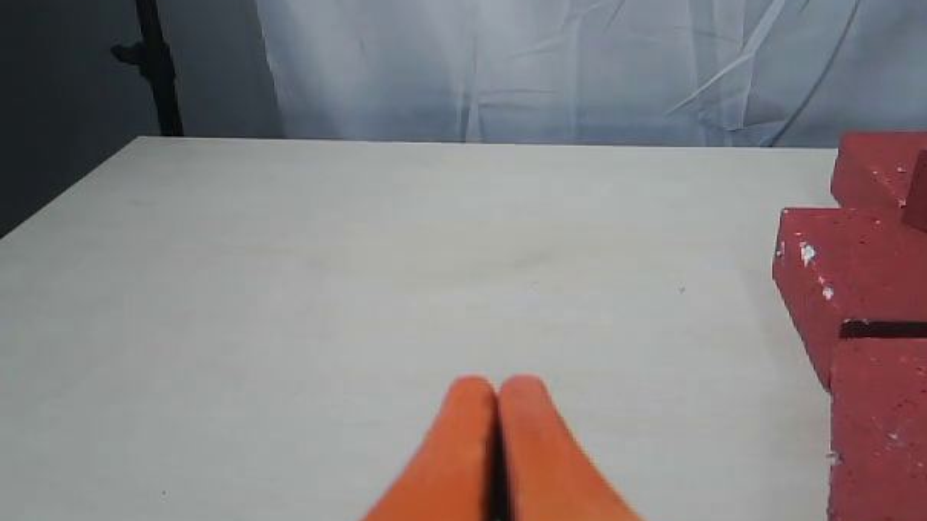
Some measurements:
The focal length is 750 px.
viewer distance to the bricks at <874, 285> (centimeters) = 39
the bricks at <874, 285> L/R = right
